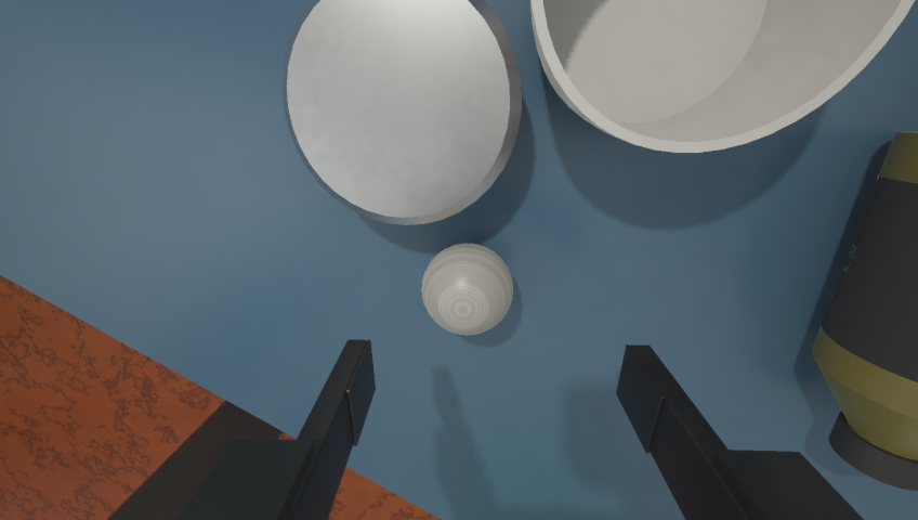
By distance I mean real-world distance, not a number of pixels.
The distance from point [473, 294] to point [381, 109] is 7.4 centimeters.
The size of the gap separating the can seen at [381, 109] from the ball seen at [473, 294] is 1.5 centimeters.
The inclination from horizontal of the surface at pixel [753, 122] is 86 degrees.
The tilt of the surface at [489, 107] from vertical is 90 degrees.
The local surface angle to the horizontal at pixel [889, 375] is 60 degrees.
